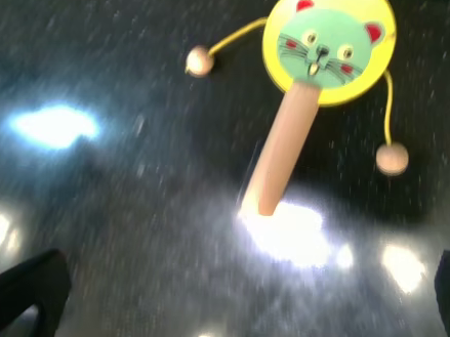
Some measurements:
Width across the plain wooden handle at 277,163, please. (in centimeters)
Approximately 1.4 centimeters.
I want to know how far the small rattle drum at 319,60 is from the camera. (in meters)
I'd say 0.131 meters.
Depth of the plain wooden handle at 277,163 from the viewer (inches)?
Roughly 5.4 inches.
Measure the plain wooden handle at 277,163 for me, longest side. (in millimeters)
Looks like 57 millimeters.
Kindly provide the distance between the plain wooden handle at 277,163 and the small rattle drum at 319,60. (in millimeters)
About 44 millimeters.
